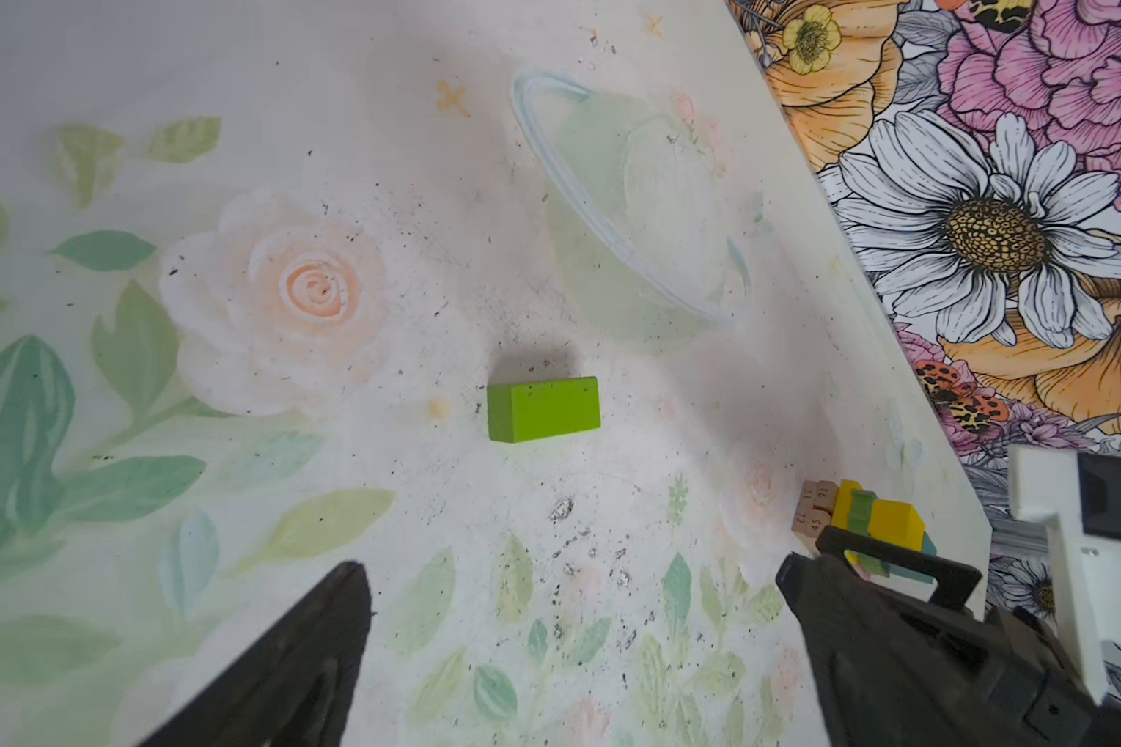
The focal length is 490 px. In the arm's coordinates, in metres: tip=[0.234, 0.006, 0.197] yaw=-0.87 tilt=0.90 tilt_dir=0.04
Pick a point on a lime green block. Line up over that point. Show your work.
Lime green block: at (541, 409)
Where the gripper would land: (346, 488)
Error right in the image ≈ 0.089 m
Error up in the image ≈ 0.035 m
Image right, in the arm's axes = (cos(yaw), sin(yaw)) = (cos(-0.87), sin(-0.87)) = (0.645, -0.764)
Image up, in the arm's axes = (-sin(yaw), cos(yaw)) = (0.764, 0.645)
Move = error right · image right + error up · image up = 0.089 · (0.645, -0.764) + 0.035 · (0.764, 0.645) = (0.084, -0.045) m
New position = tip + move = (0.234, 0.006) + (0.084, -0.045) = (0.318, -0.039) m
Distance to move = √(0.084² + (-0.045)²) = 0.095 m
Lined up to begin with (within 0.02 m)? 0.095 ≥ 0.02, so no
